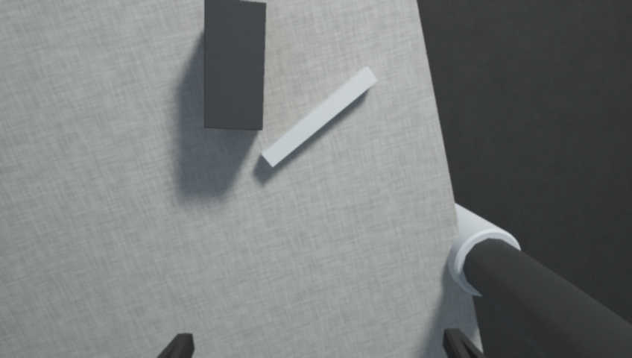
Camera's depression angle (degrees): 75
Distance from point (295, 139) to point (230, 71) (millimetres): 102
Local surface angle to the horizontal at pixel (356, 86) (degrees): 0
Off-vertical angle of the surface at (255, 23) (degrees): 90
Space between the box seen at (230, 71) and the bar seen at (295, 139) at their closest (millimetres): 22
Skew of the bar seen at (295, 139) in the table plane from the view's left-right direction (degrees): 39
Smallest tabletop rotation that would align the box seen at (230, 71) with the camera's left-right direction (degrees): 87
